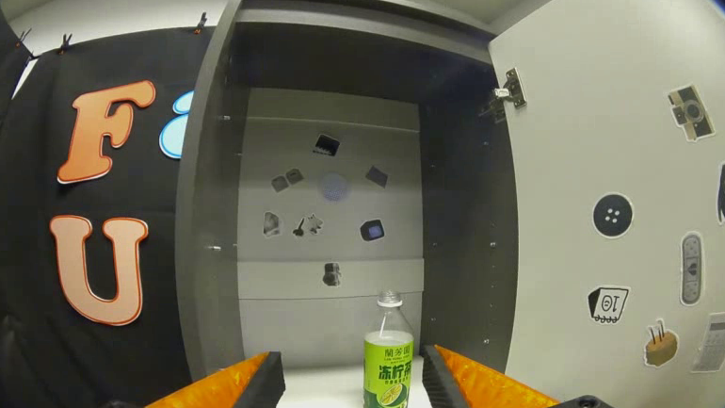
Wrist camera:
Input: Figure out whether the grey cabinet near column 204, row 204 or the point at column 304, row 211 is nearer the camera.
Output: The grey cabinet near column 204, row 204.
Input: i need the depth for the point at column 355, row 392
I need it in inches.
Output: The camera is 15.8in from the point at column 355, row 392.
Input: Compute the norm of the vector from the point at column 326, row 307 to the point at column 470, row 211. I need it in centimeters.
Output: Around 31.9cm, point to point.
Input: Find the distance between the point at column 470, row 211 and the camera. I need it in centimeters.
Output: I'd estimate 46.0cm.
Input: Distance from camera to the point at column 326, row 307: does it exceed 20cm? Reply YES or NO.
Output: YES
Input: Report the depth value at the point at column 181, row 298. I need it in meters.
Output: Approximately 0.204m.
